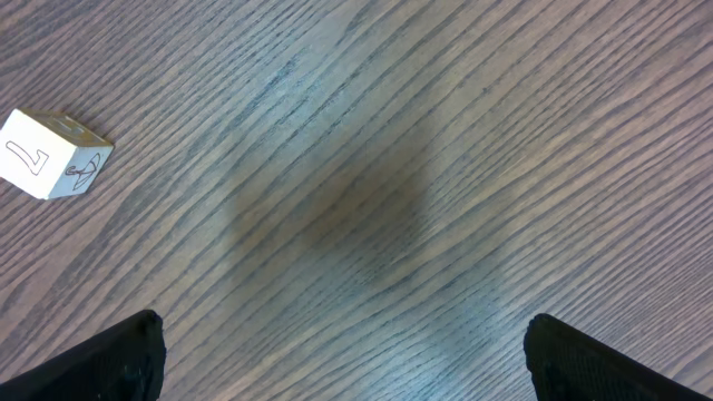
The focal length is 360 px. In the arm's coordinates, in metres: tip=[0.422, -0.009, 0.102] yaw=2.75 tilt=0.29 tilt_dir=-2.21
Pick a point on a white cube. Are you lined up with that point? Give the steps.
White cube: at (52, 152)
Going straight down, the gripper lands at: (339, 233)
Gap right in the image ≈ -0.129 m
Gap up in the image ≈ 0.045 m
Image right, in the arm's axes = (cos(yaw), sin(yaw)) = (cos(2.75), sin(2.75)) = (-0.924, 0.382)
Image up, in the arm's axes = (-sin(yaw), cos(yaw)) = (-0.382, -0.924)
Move = gap right · image right + gap up · image up = -0.129 · (-0.924, 0.382) + 0.045 · (-0.382, -0.924) = (0.102, -0.091) m
Goal = tip + move = (0.422, -0.009) + (0.102, -0.091) = (0.524, -0.100) m
Length of the move = √(0.102² + (-0.091)²) = 0.137 m
Lined up (within 0.02 m)? 0.137 ≥ 0.02, so no
